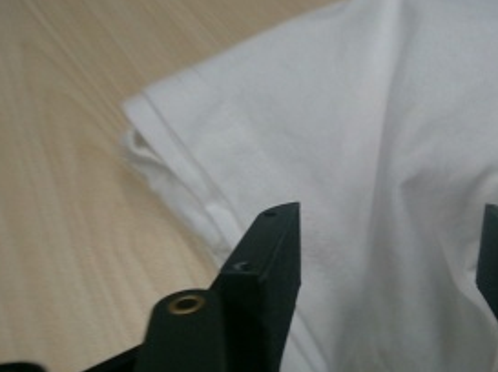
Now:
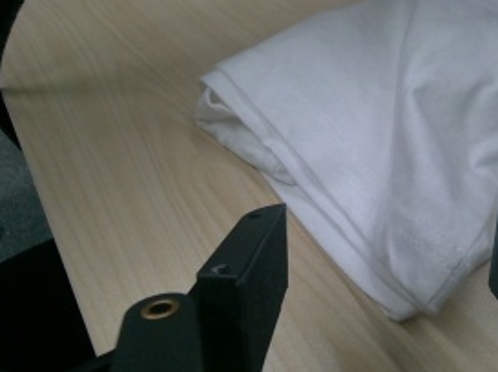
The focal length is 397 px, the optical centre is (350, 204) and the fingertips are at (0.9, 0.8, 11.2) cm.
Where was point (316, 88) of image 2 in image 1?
[276, 140]
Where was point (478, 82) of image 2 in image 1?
[485, 169]
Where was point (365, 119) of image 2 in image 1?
[337, 192]
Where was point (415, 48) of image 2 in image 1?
[407, 109]
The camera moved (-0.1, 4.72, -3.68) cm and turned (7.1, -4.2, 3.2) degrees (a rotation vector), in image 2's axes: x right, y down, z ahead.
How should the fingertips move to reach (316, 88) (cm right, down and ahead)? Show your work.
Same point in image 1: (276, 140)
Lens distortion: small
With the camera's turn undone = (276, 140) rotated by (-7.1, 4.2, -3.2) degrees = (304, 193)
Disparity in y = 193 - 88 = 105 px
Pixels from centre = 193 - 204 = -11 px
Depth = (focal length * move down - pixels from centre * move ahead) / disparity = (397 * 4.72 - (-11) * (-3.68)) / 105 = (1873.84 - 40.48) / 105 = 1833.36 / 105 = 17.5 cm
Right of the camera = (x - centre x) * depth / focal length = (316 - 350) * 17.5 / 397 = -1.5 cm
Down from the camera = (y - centre y) * depth / focal length = (88 - 204) * 17.5 / 397 = -5.1 cm
Offset = (right, down, depth) - fingertips = (-1.5, -5.1, 17.5) - (0.9, 0.8, 11.2) = (-2.4, -5.9, 6.3) cm
Would the fingertips close on that exact spot? no
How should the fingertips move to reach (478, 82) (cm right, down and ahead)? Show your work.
Same point in image 1: (485, 169)
Lens distortion: small
With the camera's turn undone = (485, 169) rotated by (-7.1, 4.2, -3.2) degrees = (517, 210)
Disparity in y = 210 - 82 = 128 px
Pixels from centre = 210 - 204 = 6 px
Depth = (focal length * move down - pixels from centre * move ahead) / disparity = (397 * 4.72 - 6 * (-3.68)) / 128 = (1873.84 - (-22.08)) / 128 = 1895.92 / 128 = 14.8 cm
Right of the camera = (x - centre x) * depth / focal length = (478 - 350) * 14.8 / 397 = 4.8 cm
Down from the camera = (y - centre y) * depth / focal length = (82 - 204) * 14.8 / 397 = -4.5 cm
Offset = (right, down, depth) - fingertips = (4.8, -4.5, 14.8) - (0.9, 0.8, 11.2) = (3.9, -5.3, 3.6) cm
Would the fingertips close on that exact spot? no
